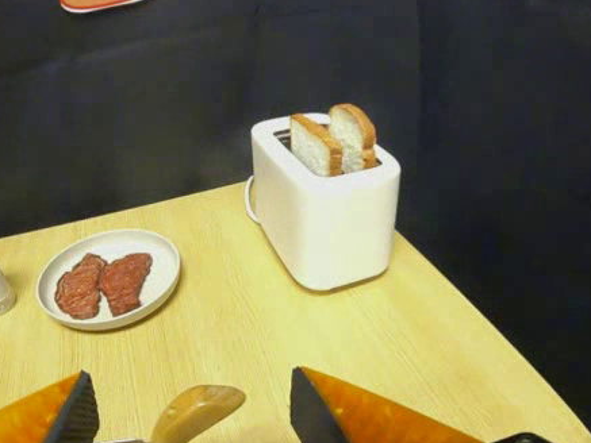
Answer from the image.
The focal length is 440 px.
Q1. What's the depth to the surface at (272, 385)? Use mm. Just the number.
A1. 396

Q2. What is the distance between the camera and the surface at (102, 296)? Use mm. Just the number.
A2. 506

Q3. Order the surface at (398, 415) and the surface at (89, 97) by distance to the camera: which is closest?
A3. surface at (398, 415)

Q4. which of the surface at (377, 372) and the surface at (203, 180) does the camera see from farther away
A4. surface at (203, 180)

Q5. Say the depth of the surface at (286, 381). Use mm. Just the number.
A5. 400

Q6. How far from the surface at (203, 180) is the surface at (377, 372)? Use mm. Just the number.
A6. 511

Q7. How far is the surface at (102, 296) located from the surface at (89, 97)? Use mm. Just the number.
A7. 360

